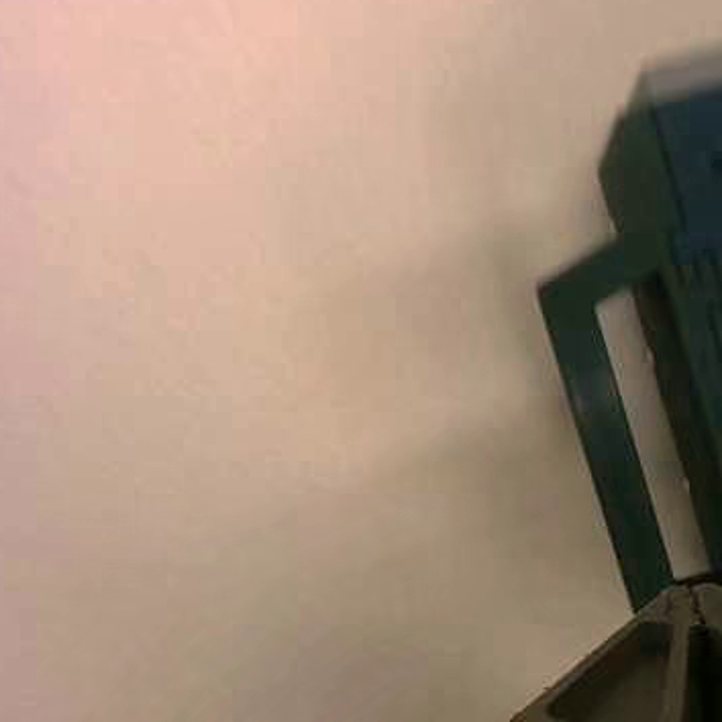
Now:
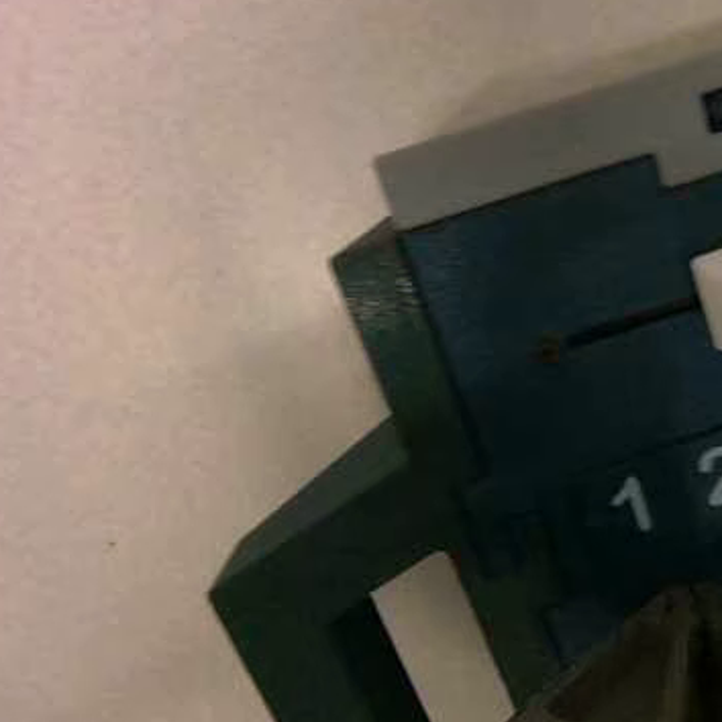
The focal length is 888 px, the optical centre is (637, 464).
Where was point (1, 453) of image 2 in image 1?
[349, 310]
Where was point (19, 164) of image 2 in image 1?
[393, 137]
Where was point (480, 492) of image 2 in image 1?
[681, 236]
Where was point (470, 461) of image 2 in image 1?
[677, 219]
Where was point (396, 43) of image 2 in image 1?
[606, 79]
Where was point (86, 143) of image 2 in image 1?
[431, 127]
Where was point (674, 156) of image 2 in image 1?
out of view
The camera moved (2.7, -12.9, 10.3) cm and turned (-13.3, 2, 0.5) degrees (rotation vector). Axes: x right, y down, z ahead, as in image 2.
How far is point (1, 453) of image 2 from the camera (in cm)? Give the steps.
Same point in image 1: (349, 310)
Lens distortion: too large to triangulate
Depth ≈ 20.3 cm
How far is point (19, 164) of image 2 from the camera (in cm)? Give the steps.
Same point in image 1: (393, 137)
Lens distortion: too large to triangulate
Depth ≈ 18.4 cm
